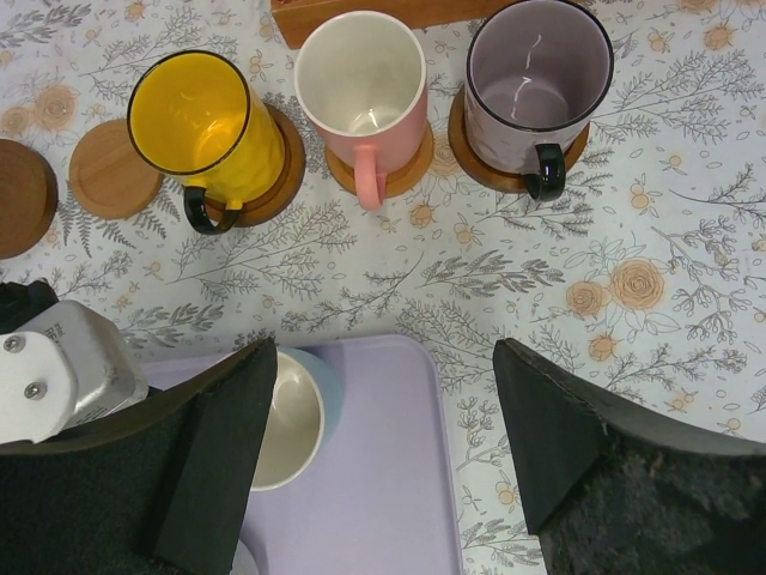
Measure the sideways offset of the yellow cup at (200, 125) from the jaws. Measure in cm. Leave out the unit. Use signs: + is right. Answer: -15
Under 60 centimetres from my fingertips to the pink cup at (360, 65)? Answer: Yes.
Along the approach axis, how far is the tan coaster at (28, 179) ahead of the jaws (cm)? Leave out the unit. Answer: 26
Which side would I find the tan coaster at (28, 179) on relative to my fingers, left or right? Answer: left
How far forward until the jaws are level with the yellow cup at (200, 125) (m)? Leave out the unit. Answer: 0.26
